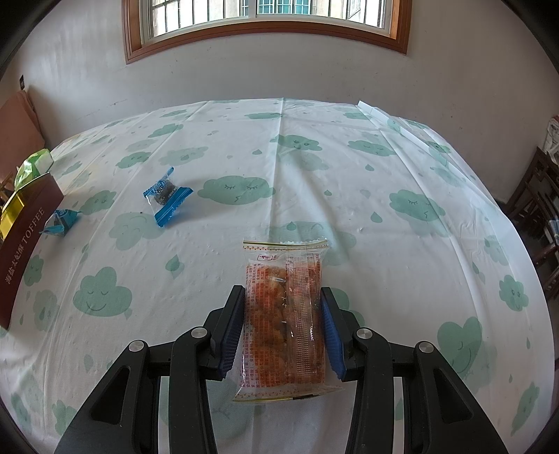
### Pixel <315, 274> — depth in centimeters? Format: JSON
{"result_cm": 11.9}

### Find the distance between pixel <131, 320> and the camera. Use centimeters. Format: JSON
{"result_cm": 11.2}

### Tell me the distance from the viewpoint to pixel <331, 373>. Use centimeters. Format: JSON
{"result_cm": 9.8}

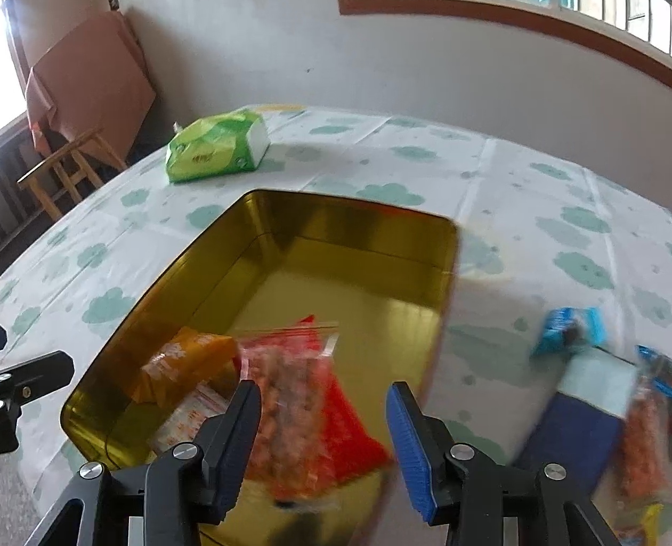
### Pixel <76, 128> — depth in centimeters? Format: JSON
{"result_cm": 143.3}

### Find the distance between pixel <105, 536> and the camera. Use centimeters. Format: JSON
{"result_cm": 3.8}

### Tell me the distance from the viewpoint to pixel <532, 432>. Use centimeters. Format: JSON
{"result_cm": 15.2}

